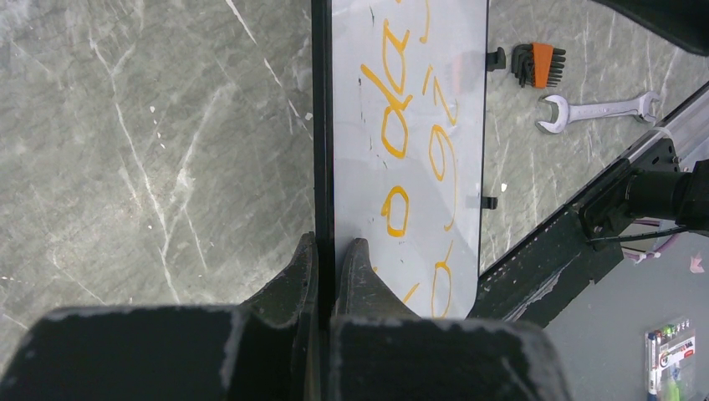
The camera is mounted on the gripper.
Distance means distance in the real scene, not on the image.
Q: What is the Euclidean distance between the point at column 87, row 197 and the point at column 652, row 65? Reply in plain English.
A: roughly 68.6 cm
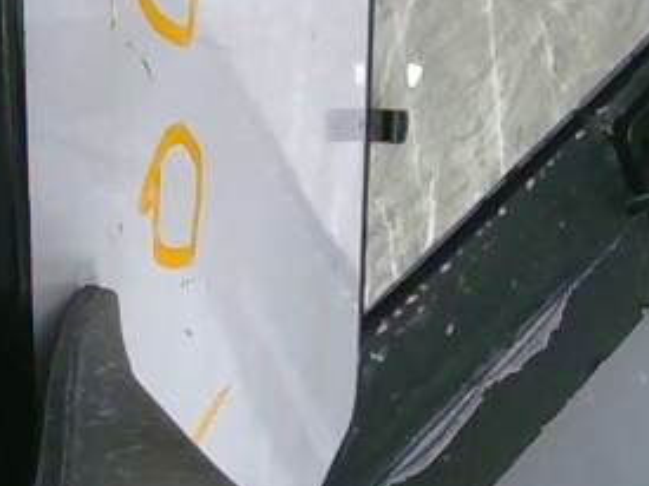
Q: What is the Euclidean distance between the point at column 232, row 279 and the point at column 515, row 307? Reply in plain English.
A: roughly 32.5 cm
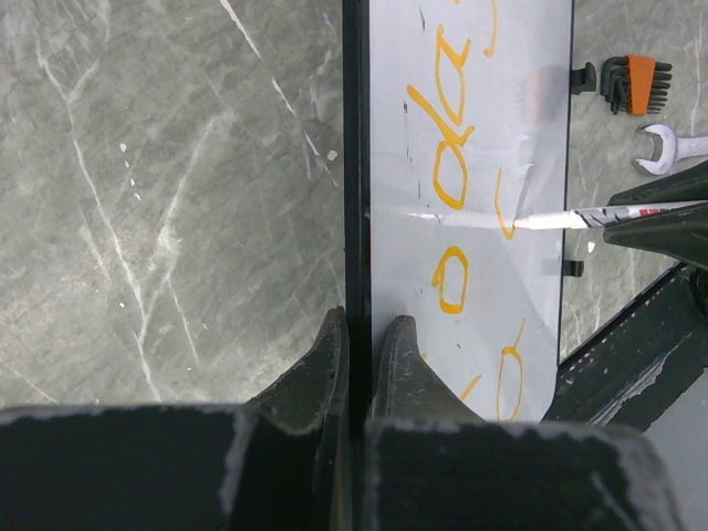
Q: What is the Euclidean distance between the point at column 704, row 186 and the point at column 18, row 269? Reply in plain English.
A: roughly 35.2 cm
